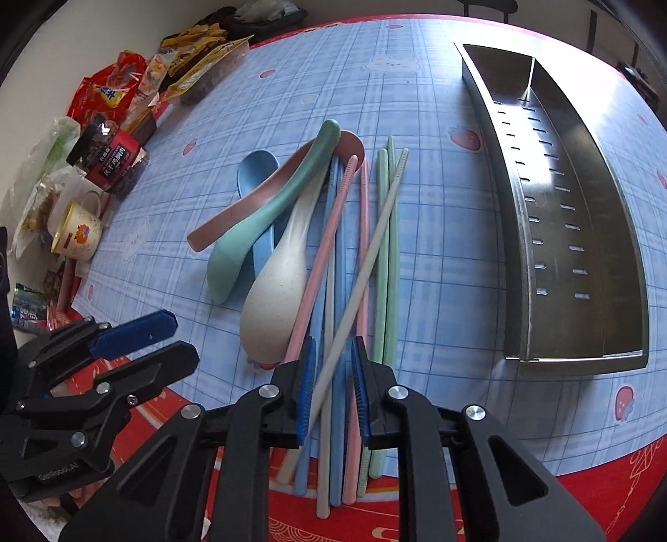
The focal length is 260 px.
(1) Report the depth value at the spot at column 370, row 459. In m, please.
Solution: 0.112 metres.
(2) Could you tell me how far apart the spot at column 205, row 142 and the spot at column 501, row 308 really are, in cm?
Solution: About 34.4 centimetres apart.
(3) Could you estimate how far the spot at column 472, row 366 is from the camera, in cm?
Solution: About 11.6 centimetres from the camera.
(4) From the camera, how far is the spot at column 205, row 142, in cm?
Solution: The depth is 26.1 centimetres.
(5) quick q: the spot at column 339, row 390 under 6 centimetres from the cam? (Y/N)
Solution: N
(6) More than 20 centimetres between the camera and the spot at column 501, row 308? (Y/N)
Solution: N
